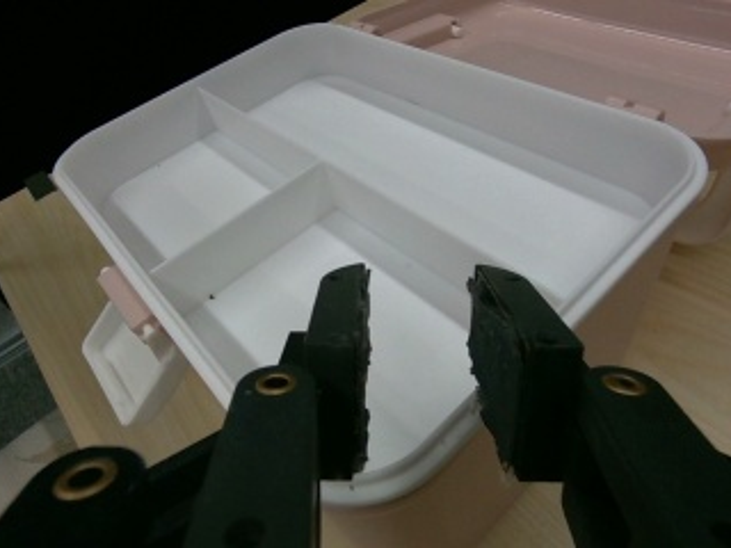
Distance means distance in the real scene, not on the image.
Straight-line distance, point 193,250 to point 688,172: 16 cm.
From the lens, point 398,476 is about 10 cm away.
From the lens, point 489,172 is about 20 cm away.
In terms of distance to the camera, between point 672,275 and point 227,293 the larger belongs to point 672,275.
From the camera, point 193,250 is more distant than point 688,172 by 3 cm.
